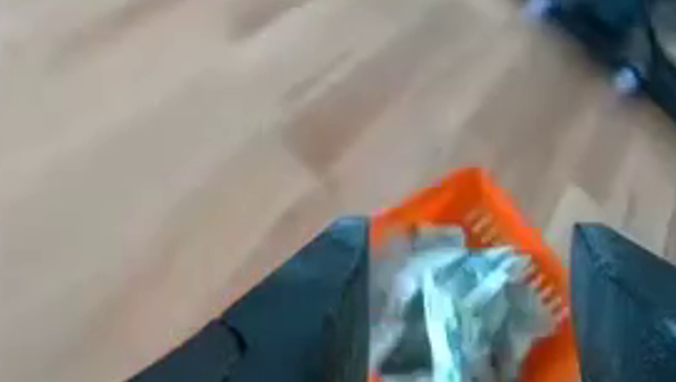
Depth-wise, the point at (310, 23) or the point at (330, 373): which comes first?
point at (330, 373)
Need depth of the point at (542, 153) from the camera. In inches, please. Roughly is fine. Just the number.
23
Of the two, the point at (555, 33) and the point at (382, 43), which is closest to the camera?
point at (382, 43)
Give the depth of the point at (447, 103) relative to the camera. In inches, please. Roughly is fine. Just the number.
22
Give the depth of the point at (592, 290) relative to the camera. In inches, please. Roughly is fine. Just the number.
4
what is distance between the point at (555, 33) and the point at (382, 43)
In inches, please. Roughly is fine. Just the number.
8
